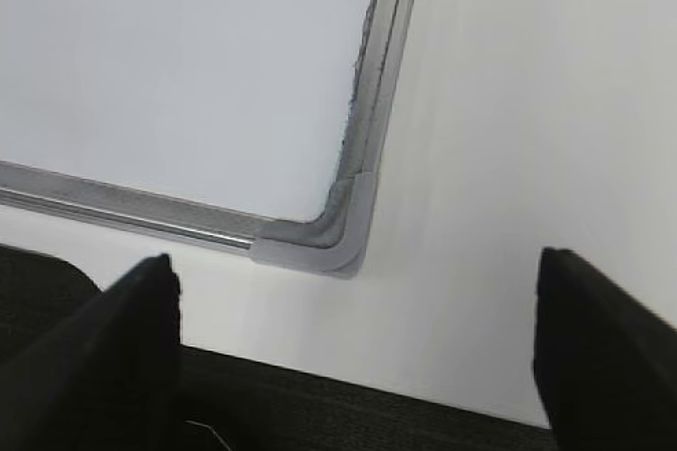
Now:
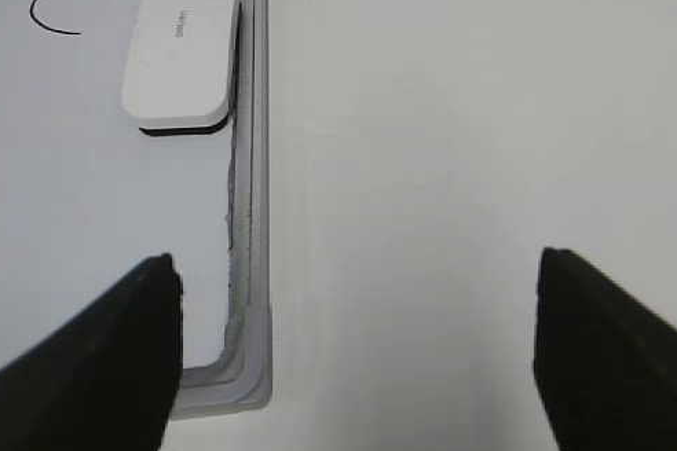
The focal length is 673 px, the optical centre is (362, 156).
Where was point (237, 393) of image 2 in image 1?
[329, 263]
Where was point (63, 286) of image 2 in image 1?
[171, 90]
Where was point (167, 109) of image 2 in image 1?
out of view
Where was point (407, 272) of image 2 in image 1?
[535, 183]
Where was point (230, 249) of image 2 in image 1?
[352, 101]
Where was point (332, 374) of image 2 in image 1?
[427, 267]
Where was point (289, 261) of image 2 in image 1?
[410, 132]
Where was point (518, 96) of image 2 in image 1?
out of view
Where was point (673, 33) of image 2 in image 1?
out of view
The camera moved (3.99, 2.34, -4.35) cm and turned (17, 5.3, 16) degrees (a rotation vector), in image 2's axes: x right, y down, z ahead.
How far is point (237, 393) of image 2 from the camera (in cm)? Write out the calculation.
Same point in image 1: (329, 263)
Lens distortion: small
Without the rotation = (329, 263) rotated by (-17, -5.3, -16) degrees = (324, 499)
Parallax in y = 499 - 393 = 106 px
Pixels from centre = 499 - 156 = 343 px
Depth = (focal length * move down - pixels from centre * move ahead) / parallax = (673 * 2.34 - 343 * (-4.35)) / 106 = (1574.82 - (-1492.05)) / 106 = 3066.87 / 106 = 28.9 cm
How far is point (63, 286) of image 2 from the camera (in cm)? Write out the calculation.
Same point in image 1: (171, 90)
Lens distortion: small
Without the rotation = (171, 90) rotated by (-17, -5.3, -16) degrees = (113, 359)
Parallax in y = 359 - 286 = 73 px
Pixels from centre = 359 - 156 = 203 px
Depth = (focal length * move down - pixels from centre * move ahead) / parallax = (673 * 2.34 - 203 * (-4.35)) / 73 = (1574.82 - (-883.05)) / 73 = 2457.87 / 73 = 33.7 cm
